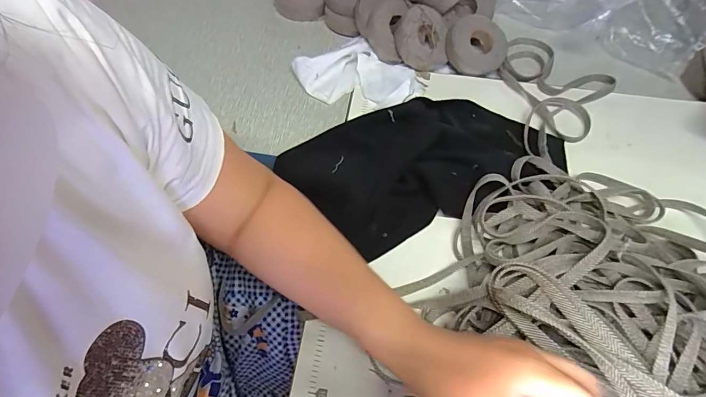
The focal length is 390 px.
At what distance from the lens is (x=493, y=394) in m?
0.241

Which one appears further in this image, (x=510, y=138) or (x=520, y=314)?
(x=510, y=138)

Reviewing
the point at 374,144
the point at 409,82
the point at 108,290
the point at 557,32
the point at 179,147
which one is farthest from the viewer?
the point at 557,32

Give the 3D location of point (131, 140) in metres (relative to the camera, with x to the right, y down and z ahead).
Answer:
(-0.134, -0.035, 0.232)

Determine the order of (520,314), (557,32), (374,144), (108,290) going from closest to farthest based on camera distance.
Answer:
(108,290)
(520,314)
(374,144)
(557,32)

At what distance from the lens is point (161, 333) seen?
278 mm

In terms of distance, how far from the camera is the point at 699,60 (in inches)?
22.47

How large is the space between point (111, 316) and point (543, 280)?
346 millimetres

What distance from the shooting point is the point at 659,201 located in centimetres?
47.1

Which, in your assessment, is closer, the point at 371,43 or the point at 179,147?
the point at 179,147

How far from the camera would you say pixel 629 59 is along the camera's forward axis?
0.622 meters

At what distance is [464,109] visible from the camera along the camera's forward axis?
54.7 cm

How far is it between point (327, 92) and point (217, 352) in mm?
381

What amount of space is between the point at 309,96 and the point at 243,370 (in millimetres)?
400

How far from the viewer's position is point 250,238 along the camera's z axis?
345 millimetres

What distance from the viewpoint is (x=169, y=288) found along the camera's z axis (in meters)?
0.282

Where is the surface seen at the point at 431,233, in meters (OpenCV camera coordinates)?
(0.097, 0.043, 0.476)

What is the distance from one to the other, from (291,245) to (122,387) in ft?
0.518

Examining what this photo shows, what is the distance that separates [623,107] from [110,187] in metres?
0.643

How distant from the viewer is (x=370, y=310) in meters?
0.299

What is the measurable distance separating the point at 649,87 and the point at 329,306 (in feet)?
2.076

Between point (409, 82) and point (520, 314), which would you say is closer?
point (520, 314)

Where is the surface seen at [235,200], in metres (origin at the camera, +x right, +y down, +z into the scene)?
(-0.107, 0.002, 0.351)
